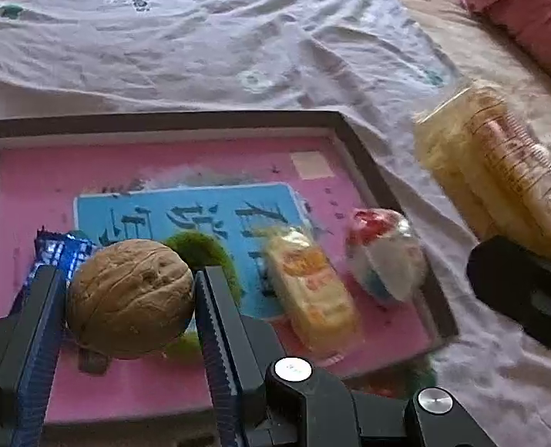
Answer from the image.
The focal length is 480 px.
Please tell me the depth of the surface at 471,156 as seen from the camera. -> The camera is 0.121 metres from the surface at 471,156.
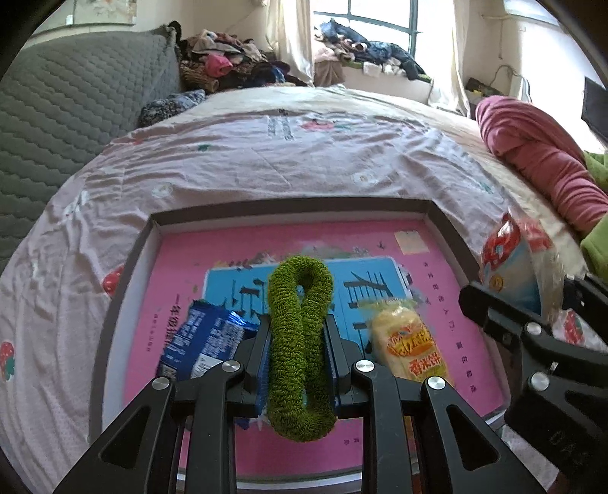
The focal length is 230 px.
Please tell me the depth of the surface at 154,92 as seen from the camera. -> The camera is 0.727 metres from the surface at 154,92.
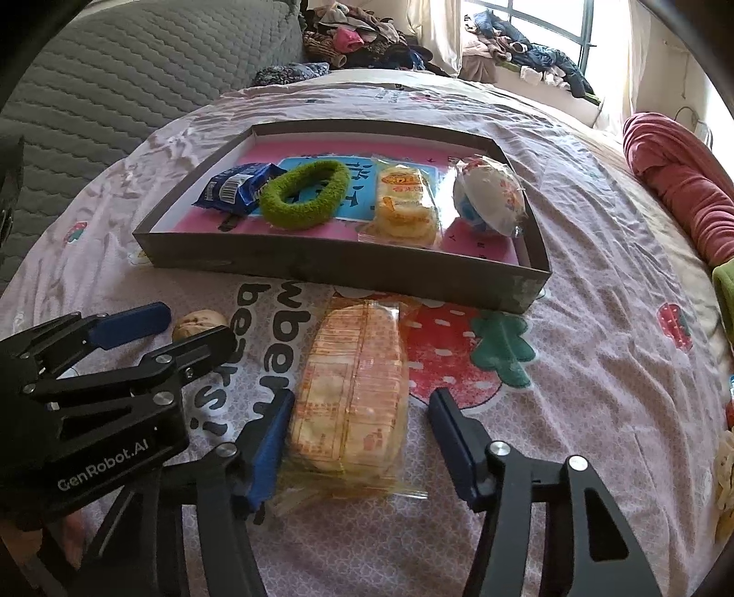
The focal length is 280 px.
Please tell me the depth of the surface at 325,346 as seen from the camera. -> The camera is 0.114 metres from the surface at 325,346.
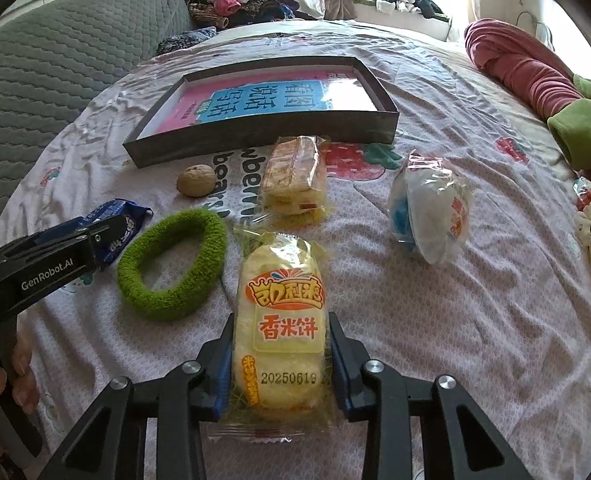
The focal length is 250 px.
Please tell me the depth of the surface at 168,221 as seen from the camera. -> The camera is 0.153 metres from the surface at 168,221.
